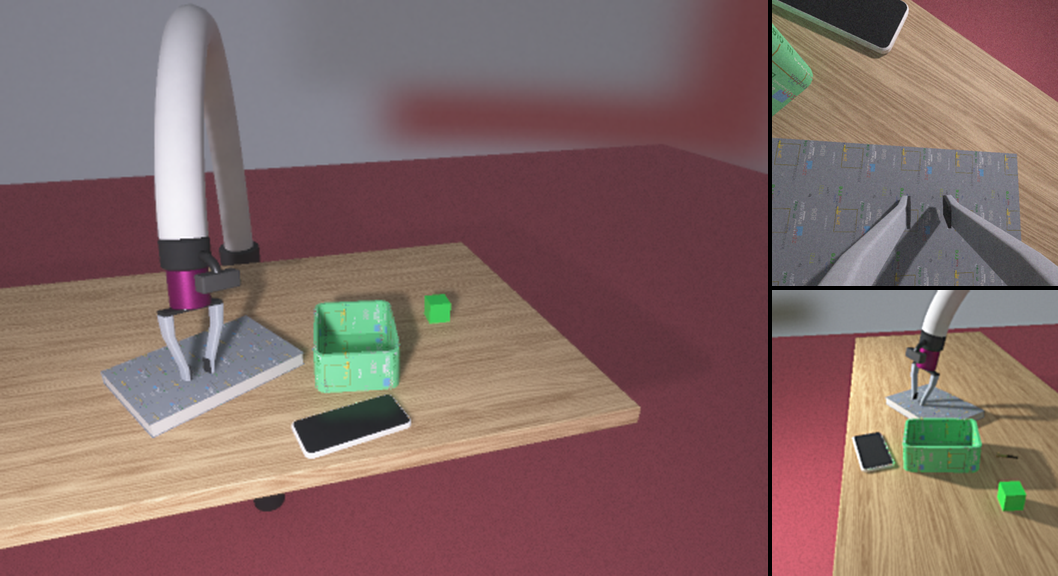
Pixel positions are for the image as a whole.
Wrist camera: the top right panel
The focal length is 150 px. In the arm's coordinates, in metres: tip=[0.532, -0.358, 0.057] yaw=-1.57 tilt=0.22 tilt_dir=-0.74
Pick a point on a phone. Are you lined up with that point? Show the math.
Phone: at (854, 19)
Spot straight below the gripper: (925, 203)
Gap right in the image ≈ -0.073 m
Gap up in the image ≈ 0.199 m
Image right, in the arm's axes = (cos(yaw), sin(yaw)) = (cos(-1.57), sin(-1.57)) = (0.001, -1.000)
Image up, in the arm's axes = (-sin(yaw), cos(yaw)) = (1.000, 0.001)
Move = gap right · image right + gap up · image up = -0.073 · (0.001, -1.000) + 0.199 · (1.000, 0.001) = (0.199, 0.073) m
New position = tip + move = (0.532, -0.358) + (0.199, 0.073) = (0.731, -0.285) m
Distance to move = √(0.199² + 0.073²) = 0.212 m
Lined up (within 0.02 m)? 0.212 ≥ 0.02, so no
